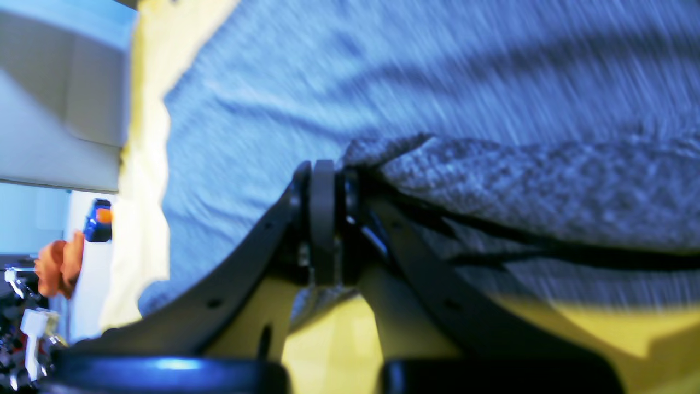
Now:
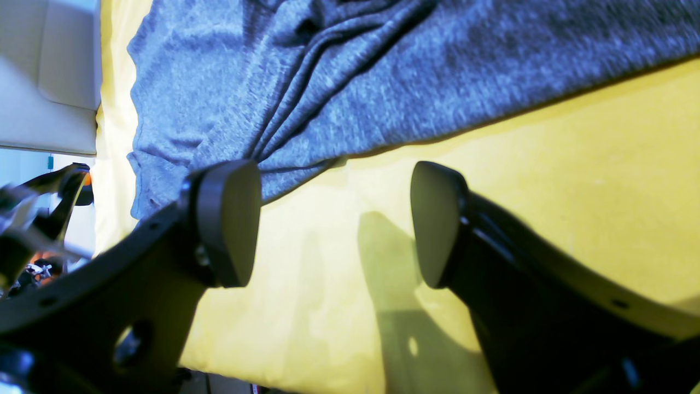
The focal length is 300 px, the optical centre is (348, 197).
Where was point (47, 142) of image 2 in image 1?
[72, 180]
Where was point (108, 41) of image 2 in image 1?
[140, 84]
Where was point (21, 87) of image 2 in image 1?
[51, 126]
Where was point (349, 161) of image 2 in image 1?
hidden
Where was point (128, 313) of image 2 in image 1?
on the gripper
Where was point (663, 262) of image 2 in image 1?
out of view
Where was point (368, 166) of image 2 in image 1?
hidden
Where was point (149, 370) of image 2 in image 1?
on the gripper
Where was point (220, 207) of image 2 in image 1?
moved
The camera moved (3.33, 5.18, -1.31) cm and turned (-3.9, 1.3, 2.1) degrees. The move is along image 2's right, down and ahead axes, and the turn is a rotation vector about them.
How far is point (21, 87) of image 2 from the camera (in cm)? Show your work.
In image 1: (51, 126)
Lens distortion: too large to triangulate
Depth by eye ≈ 51.5 cm
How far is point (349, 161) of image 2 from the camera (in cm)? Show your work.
In image 1: hidden, so can't triangulate
Depth by eye ≈ 17.0 cm
